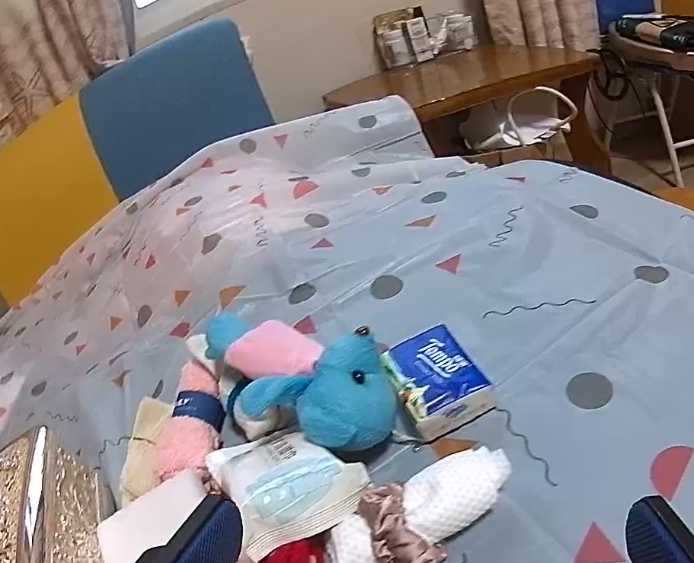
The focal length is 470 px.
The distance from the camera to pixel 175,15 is 108.0 centimetres.
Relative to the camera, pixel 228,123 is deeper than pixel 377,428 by 69.7 centimetres.
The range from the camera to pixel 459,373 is 28.0 centimetres.
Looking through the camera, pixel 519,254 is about 39.7 centimetres away.
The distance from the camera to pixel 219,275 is 51.3 centimetres.
